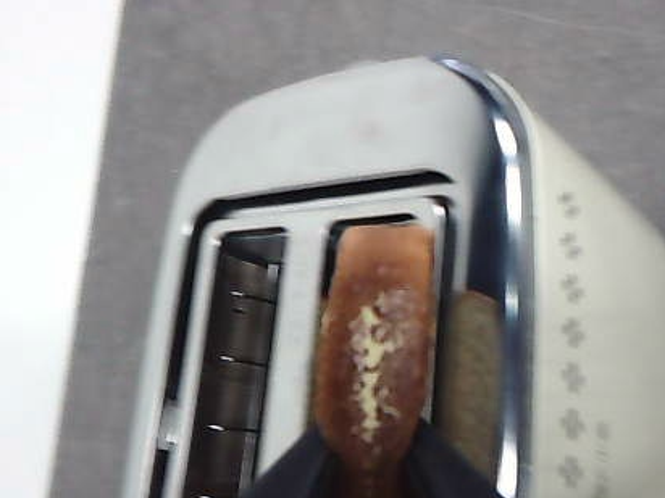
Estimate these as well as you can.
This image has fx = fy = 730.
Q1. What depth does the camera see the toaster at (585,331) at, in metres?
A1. Depth: 0.229 metres.

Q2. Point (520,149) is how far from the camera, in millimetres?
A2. 217 millimetres or so.

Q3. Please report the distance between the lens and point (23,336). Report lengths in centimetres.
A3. 60.8 centimetres.

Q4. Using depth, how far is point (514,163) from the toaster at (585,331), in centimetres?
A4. Estimated: 6.0 centimetres.

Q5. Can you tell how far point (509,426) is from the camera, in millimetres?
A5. Around 193 millimetres.

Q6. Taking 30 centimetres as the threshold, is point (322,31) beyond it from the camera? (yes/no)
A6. Yes

